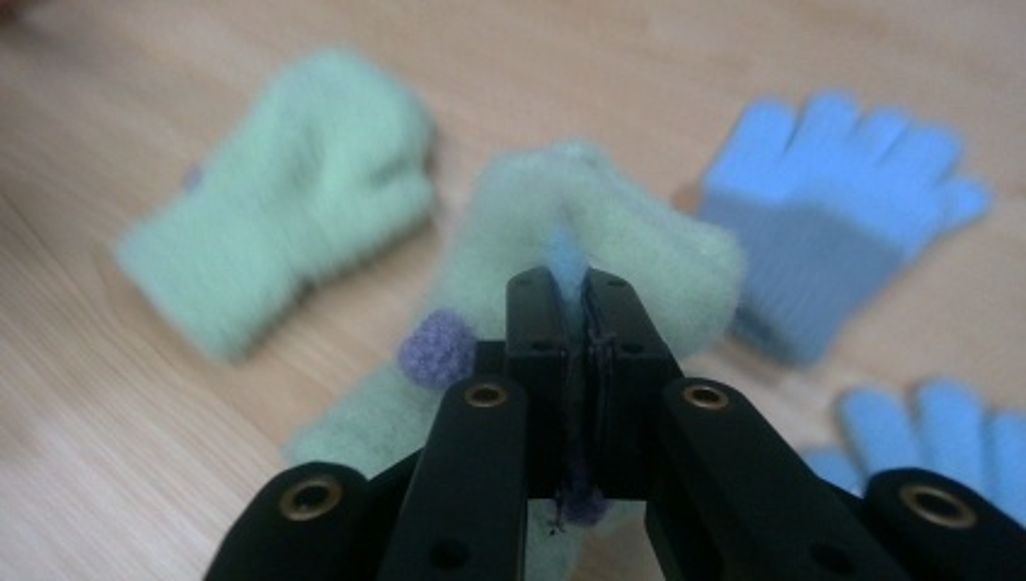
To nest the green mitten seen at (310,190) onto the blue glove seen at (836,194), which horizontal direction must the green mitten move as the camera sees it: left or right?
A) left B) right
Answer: B
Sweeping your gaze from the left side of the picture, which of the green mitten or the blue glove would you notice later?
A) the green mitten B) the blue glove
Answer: B
